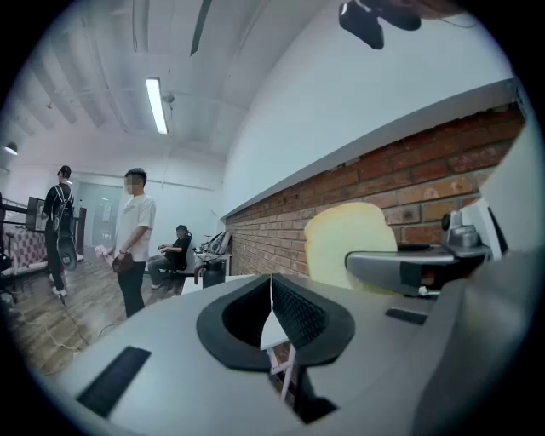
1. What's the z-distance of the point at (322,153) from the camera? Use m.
0.4 meters.
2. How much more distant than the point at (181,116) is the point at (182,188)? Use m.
0.9 meters.
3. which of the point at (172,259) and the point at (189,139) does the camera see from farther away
The point at (189,139).
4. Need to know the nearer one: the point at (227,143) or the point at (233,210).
The point at (233,210).
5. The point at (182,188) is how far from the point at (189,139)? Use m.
1.2 meters.
